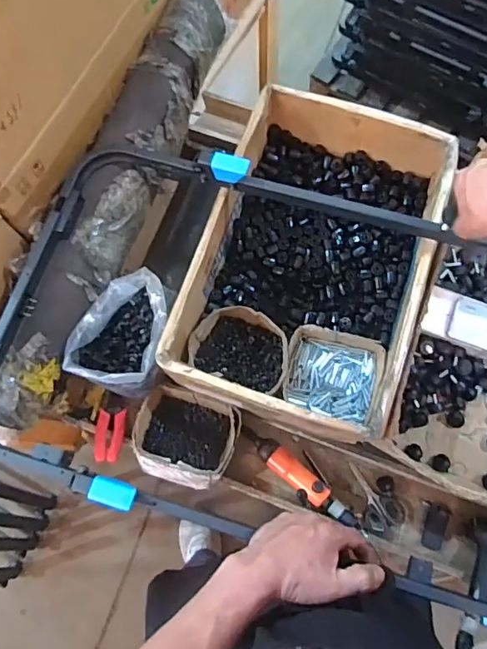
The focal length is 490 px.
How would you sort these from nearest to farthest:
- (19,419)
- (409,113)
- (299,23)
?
(19,419), (409,113), (299,23)

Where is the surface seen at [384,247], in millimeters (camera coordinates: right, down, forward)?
(251, -137, 868)

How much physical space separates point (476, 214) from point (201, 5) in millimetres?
671

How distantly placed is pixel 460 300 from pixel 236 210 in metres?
0.424

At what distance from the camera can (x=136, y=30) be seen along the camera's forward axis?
0.854 metres

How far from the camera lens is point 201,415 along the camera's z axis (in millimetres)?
873

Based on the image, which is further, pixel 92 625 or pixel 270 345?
pixel 92 625

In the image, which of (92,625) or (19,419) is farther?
(92,625)

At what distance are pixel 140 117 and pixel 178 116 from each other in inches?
2.58

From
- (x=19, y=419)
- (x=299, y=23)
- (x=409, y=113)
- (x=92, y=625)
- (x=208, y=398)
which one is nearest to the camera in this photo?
(x=19, y=419)

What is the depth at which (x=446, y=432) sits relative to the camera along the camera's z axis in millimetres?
840

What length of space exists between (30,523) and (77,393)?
2.353 feet

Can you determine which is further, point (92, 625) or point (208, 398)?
point (92, 625)

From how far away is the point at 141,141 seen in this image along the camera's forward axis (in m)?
0.816

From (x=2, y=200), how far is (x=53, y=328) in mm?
197

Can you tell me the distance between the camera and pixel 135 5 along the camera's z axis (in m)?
0.829

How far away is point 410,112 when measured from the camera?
1656mm

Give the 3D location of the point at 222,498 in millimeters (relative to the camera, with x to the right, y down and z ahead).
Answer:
(-58, 501, 1433)

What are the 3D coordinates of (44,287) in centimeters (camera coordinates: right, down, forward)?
(-29.4, -5.5, 74.4)

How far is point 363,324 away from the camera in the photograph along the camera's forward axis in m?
0.841

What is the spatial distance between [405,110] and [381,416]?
1.354 meters

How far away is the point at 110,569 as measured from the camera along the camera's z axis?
144.6 cm

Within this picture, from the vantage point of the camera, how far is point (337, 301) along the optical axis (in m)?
0.883
